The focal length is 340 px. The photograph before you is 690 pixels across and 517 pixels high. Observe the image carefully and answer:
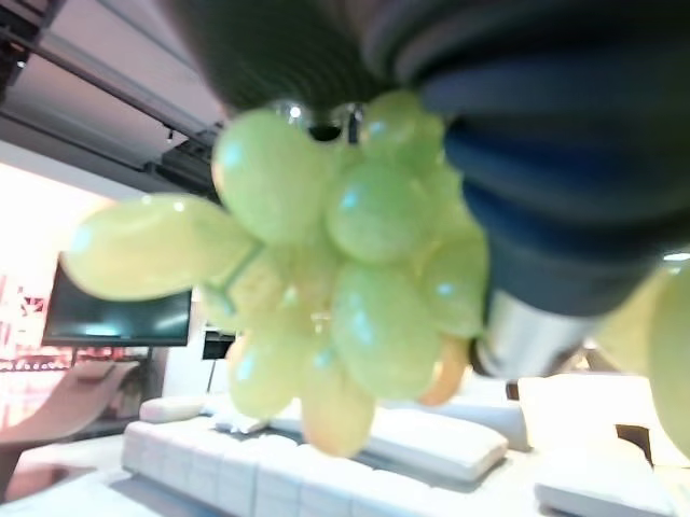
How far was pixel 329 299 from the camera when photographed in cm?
7.9

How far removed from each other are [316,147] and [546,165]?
0.146 ft

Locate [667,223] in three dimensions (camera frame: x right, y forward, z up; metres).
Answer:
(0.037, 0.039, 0.007)

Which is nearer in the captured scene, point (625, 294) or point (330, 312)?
point (625, 294)

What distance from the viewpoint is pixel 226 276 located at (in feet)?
0.232

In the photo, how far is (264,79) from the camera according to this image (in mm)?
60

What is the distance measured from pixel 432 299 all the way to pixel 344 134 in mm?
41

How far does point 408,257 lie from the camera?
2.79 inches

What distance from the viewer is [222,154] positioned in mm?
67

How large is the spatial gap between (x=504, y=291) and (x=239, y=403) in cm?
8.1

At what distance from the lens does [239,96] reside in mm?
65

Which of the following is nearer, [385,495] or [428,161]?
[428,161]

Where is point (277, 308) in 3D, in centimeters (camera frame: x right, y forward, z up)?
(-1.8, 8.3, -0.7)

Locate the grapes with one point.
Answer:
(356, 280)

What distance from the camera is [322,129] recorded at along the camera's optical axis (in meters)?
0.073

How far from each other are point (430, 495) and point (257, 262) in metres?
1.404

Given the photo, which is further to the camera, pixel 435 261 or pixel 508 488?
pixel 508 488

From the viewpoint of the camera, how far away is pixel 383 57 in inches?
1.93
